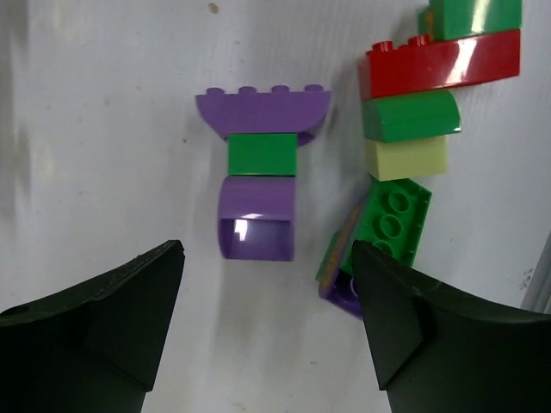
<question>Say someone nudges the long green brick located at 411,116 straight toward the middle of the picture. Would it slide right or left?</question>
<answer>left</answer>
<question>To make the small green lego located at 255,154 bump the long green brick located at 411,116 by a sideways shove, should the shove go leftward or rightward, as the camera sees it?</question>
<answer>rightward</answer>
